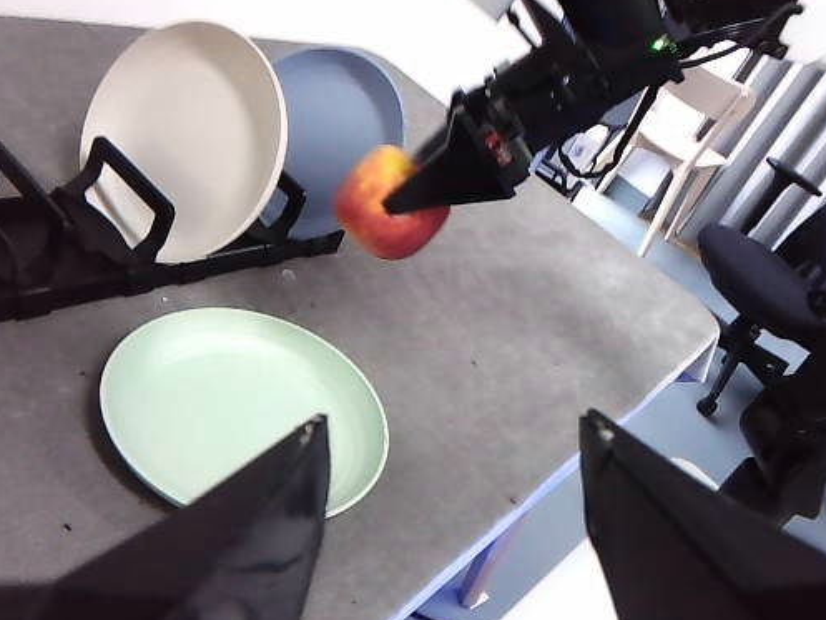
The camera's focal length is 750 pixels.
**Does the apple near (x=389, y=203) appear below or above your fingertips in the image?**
Above

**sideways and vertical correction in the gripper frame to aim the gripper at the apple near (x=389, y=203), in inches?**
1.7 in to the left and 1.9 in down

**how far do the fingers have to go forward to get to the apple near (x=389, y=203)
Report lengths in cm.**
About 35.9 cm

